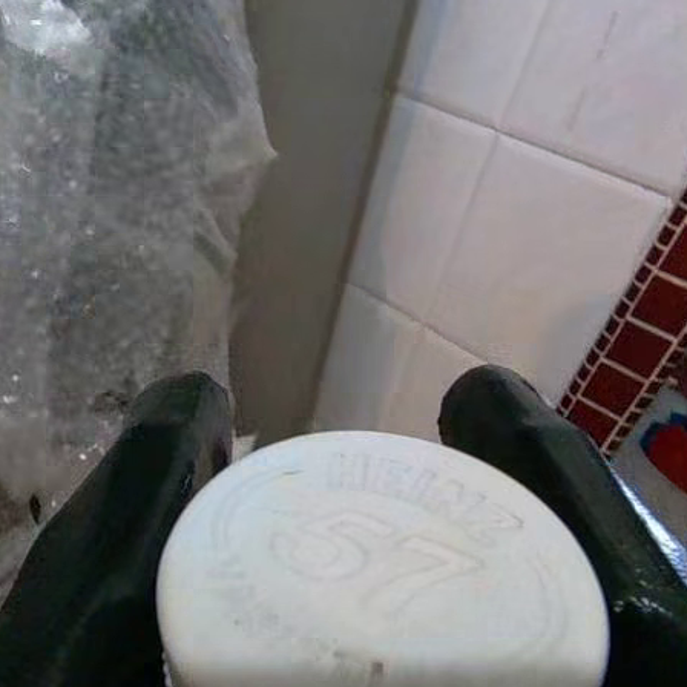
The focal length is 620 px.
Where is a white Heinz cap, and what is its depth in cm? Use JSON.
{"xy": [368, 583], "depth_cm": 5.6}
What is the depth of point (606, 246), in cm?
58.0
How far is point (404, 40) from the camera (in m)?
0.597
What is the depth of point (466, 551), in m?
0.059
